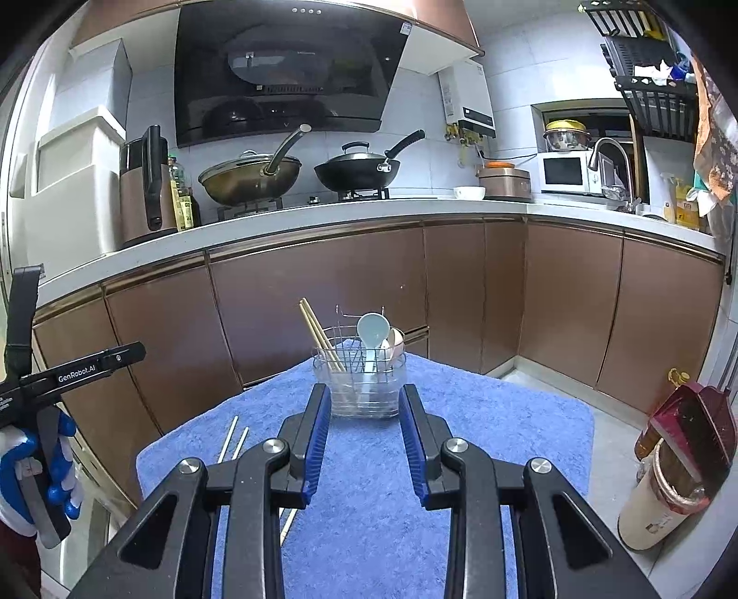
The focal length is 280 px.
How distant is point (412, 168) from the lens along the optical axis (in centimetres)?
131.5

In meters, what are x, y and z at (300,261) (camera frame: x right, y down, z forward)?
(-0.143, -0.134, 0.617)

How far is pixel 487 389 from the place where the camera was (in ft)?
1.558

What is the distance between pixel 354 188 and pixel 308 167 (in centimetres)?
31.8

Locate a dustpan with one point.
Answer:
[706, 431]

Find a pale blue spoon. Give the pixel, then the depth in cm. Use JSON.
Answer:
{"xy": [373, 331], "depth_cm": 43.4}

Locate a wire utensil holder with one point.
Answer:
(360,383)

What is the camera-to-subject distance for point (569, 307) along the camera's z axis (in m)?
0.933

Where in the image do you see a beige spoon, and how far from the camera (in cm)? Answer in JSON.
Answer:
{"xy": [396, 343], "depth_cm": 40.5}

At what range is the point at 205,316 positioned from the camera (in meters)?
0.542

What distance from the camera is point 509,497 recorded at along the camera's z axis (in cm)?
6.4

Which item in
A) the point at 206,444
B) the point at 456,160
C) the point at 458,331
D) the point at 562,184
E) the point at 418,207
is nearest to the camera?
the point at 206,444

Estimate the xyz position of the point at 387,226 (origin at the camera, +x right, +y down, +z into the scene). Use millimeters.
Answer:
(58, -243, 700)

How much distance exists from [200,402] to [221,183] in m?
0.588

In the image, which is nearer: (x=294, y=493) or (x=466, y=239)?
(x=294, y=493)

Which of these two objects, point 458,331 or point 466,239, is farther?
point 458,331

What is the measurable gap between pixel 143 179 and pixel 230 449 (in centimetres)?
57.2

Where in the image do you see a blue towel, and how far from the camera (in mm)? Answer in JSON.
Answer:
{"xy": [484, 414], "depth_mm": 413}

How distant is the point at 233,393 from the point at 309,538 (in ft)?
1.486

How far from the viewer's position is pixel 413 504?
0.934 feet

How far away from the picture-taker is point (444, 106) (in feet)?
4.099

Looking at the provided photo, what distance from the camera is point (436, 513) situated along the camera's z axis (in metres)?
0.267
